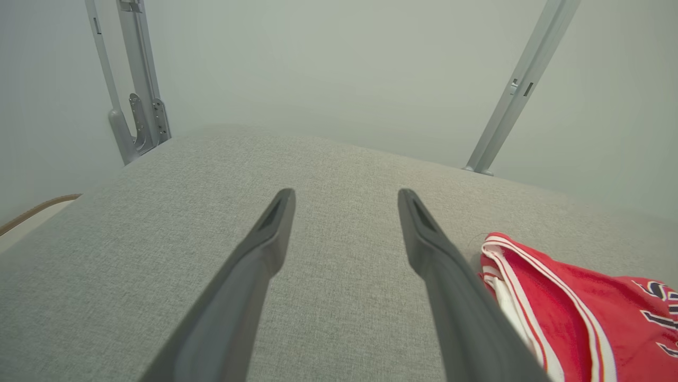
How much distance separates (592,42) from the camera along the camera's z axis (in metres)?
0.568

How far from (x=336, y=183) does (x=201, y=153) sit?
0.202 metres

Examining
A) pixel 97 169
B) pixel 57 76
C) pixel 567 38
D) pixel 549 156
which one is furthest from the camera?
pixel 549 156

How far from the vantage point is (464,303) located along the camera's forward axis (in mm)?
63

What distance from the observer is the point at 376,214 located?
0.308 m

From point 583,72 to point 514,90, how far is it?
0.161m

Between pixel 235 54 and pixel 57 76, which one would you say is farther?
pixel 235 54

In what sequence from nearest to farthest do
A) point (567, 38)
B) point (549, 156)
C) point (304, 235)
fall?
point (304, 235)
point (567, 38)
point (549, 156)

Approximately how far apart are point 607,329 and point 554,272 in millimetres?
61

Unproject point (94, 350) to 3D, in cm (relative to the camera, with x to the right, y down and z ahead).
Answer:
(-16.4, 11.3, 16.2)

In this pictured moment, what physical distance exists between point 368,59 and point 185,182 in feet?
1.749

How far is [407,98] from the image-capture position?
27.29 inches

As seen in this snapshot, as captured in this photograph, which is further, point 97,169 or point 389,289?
point 97,169

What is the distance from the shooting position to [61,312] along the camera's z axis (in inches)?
6.93

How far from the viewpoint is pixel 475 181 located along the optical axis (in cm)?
43.0

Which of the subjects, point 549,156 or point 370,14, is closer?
point 370,14

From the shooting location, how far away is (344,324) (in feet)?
0.660

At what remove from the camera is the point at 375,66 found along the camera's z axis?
2.169ft

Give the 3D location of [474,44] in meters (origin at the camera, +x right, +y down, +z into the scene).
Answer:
(0.321, -0.328, 0.605)

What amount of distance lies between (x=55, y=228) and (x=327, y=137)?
0.620 m

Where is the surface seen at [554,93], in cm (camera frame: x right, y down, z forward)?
(54.7, -22.7, 63.9)

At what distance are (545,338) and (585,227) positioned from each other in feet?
0.842

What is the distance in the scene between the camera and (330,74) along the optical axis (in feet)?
2.248
